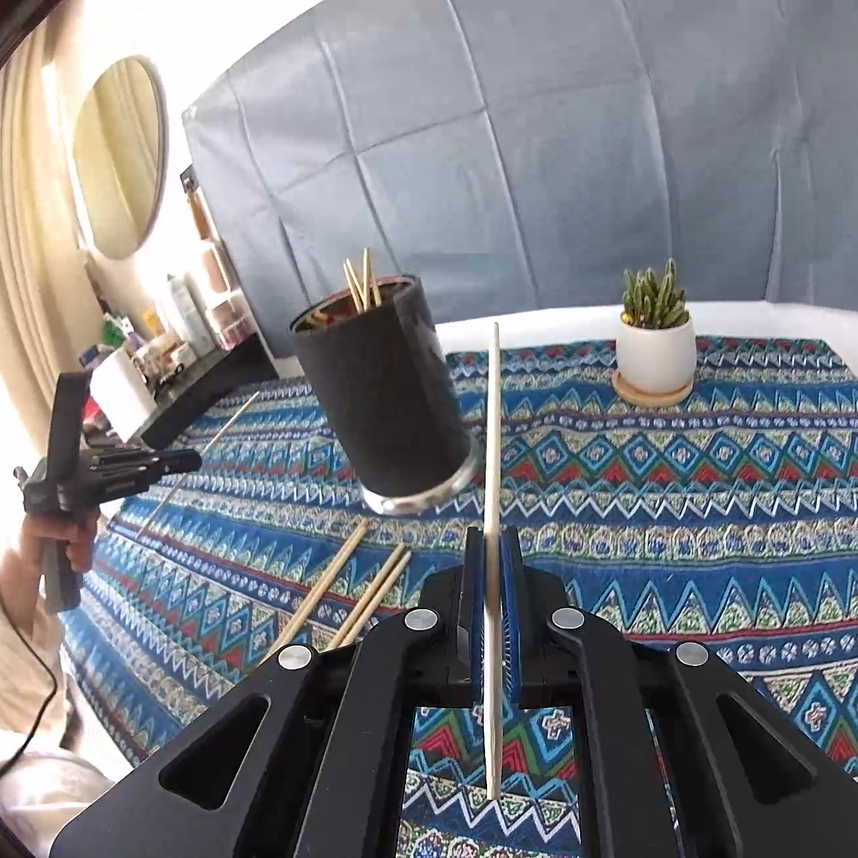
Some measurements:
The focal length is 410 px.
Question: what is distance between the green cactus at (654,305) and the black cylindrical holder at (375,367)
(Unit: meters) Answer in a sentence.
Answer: That's roughly 0.24 metres.

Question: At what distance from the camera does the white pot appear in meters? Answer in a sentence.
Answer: It's 0.33 metres away.

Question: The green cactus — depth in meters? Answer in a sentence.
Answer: It's about 0.32 metres away.

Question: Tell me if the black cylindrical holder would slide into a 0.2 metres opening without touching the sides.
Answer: Yep.

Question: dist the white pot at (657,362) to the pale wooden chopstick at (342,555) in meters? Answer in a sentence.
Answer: The distance is about 0.31 metres.

